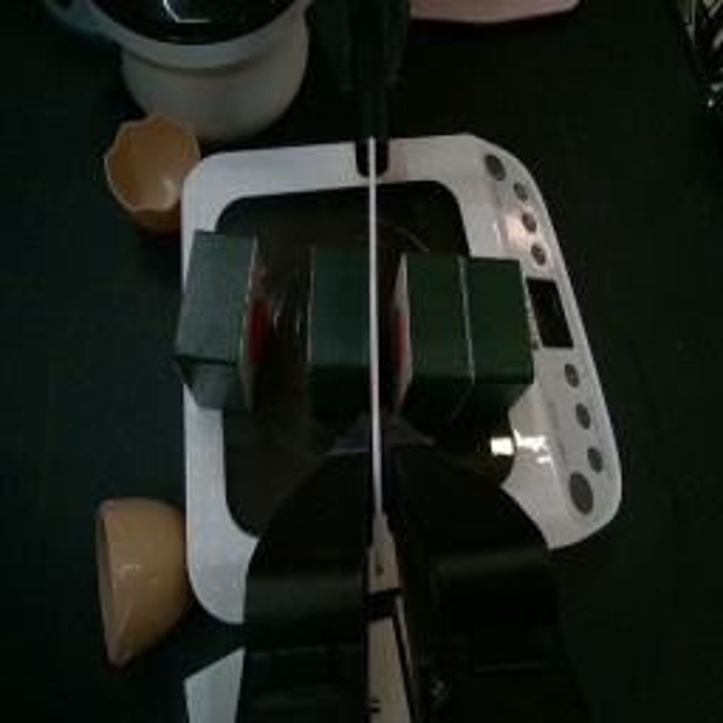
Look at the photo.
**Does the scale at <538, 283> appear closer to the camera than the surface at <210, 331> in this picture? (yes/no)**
no

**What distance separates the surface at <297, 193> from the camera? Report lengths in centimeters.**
21.0 cm

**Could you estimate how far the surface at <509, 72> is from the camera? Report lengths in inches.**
11.4 in

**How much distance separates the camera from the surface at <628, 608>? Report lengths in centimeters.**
19.6 cm

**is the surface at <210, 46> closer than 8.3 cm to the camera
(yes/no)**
no

